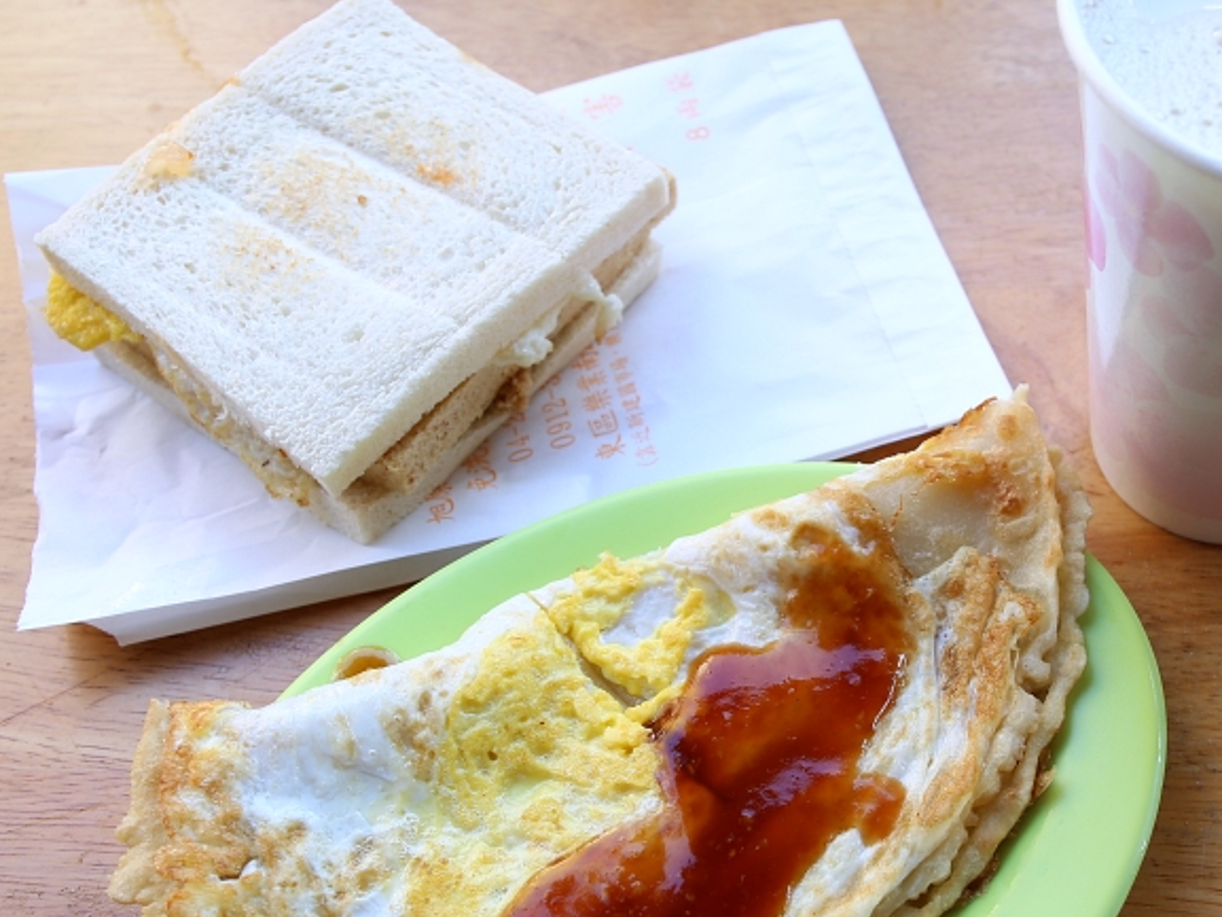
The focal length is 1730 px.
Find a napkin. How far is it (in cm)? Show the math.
Location: (640, 403)
Edges: (39, 547), (928, 217)
Size in the image = sqrt((928 - 39)^2 + (547 - 217)^2) = 948 px
Physical size ≈ 20.6 cm
Distance from the camera = focal length * physical size / size in the image = 1730 * 20.6 / 948 = 37.6 cm
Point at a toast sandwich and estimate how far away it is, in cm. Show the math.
Location: (356, 263)
Edges: (51, 320), (668, 193)
Size in the image = sqrt((668 - 51)^2 + (320 - 193)^2) = 630 px
Physical size ≈ 13.5 cm
Distance from the camera = focal length * physical size / size in the image = 1730 * 13.5 / 630 = 37.1 cm
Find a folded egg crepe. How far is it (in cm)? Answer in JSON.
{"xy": [627, 812], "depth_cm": 28.7}
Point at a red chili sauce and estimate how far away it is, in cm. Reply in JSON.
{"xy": [712, 829], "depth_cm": 28.4}
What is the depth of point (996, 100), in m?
0.416
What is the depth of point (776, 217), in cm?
39.9
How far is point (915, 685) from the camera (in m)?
0.295
